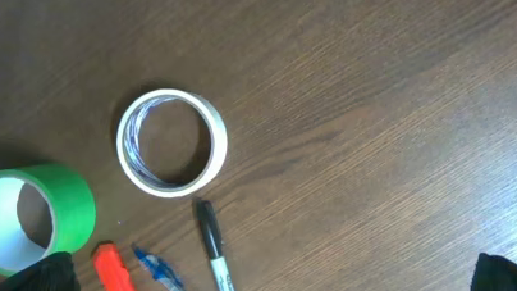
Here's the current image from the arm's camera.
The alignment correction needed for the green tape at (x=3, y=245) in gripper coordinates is 25 centimetres left and 18 centimetres down.
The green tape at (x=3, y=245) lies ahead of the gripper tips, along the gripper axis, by 21 centimetres.
